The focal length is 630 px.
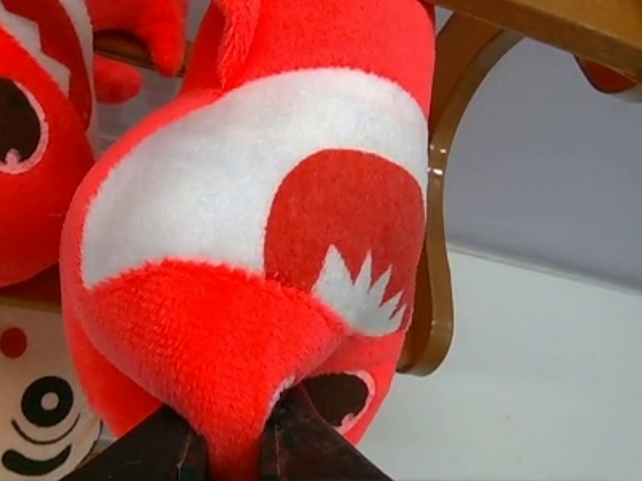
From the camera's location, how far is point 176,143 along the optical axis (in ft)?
0.384

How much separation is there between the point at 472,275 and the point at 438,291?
10.34 inches

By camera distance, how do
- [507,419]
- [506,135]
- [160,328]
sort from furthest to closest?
[507,419] > [506,135] > [160,328]

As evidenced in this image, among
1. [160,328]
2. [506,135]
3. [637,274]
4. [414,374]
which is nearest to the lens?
[160,328]

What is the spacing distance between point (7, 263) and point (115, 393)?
0.078 m

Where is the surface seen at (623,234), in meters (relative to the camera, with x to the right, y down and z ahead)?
(0.240, -0.004, 0.523)

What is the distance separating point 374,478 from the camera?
0.251 ft

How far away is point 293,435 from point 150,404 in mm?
31

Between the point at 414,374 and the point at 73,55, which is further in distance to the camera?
the point at 414,374

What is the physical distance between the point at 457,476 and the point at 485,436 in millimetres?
40

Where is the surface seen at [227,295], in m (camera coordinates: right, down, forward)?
(-0.016, 0.009, 0.104)

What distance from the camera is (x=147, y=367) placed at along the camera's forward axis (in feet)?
0.333

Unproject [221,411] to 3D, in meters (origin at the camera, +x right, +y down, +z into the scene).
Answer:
(-0.015, 0.026, 0.095)

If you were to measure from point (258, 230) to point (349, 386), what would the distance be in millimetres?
42

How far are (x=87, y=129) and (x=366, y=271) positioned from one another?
0.368 ft

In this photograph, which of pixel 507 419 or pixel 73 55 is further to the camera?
pixel 507 419

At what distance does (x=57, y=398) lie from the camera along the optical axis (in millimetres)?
242

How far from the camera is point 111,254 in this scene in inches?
4.26

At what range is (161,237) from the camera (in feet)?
0.349

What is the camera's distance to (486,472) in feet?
1.412

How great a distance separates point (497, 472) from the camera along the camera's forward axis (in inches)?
17.08

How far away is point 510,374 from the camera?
482mm
